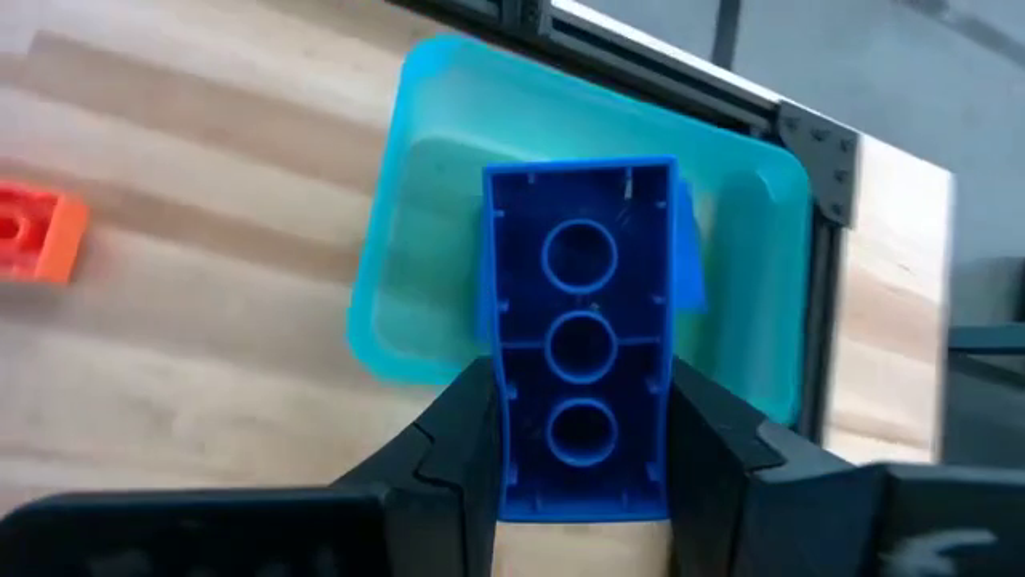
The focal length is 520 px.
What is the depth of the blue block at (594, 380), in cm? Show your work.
True span ~ 6.2 cm
Opposite edges: (584, 162), (601, 519)
Span in pixels = sqrt((601 - 584)**2 + (519 - 162)**2) = 357 px
Distance = focal length * true span / span in pixels = 520 * 6.2 / 357 = 9.0 cm
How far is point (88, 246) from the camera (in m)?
0.210
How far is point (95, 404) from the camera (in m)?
0.204
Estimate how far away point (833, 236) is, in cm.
30.9
